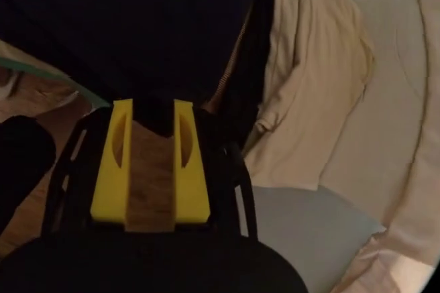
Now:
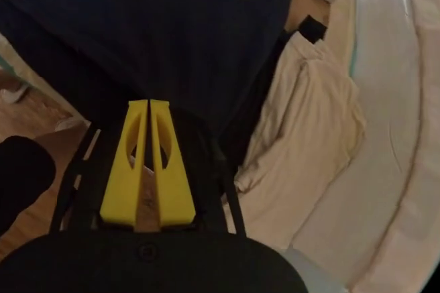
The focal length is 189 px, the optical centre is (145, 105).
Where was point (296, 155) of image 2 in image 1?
[315, 83]
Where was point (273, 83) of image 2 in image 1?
[275, 8]
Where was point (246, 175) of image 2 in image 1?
[269, 110]
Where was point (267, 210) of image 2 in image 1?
[296, 148]
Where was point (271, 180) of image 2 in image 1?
[296, 112]
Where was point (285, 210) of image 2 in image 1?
[312, 146]
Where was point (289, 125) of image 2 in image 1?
[302, 50]
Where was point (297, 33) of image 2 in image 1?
out of view
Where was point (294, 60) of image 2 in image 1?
out of view
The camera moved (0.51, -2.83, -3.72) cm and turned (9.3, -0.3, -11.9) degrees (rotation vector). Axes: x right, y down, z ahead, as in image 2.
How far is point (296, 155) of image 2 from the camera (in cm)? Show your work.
In image 1: (315, 83)
Lens distortion: too large to triangulate
Depth ≈ 26.3 cm
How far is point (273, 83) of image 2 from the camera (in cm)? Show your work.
In image 1: (275, 8)
Lens distortion: too large to triangulate
Depth ≈ 29.0 cm
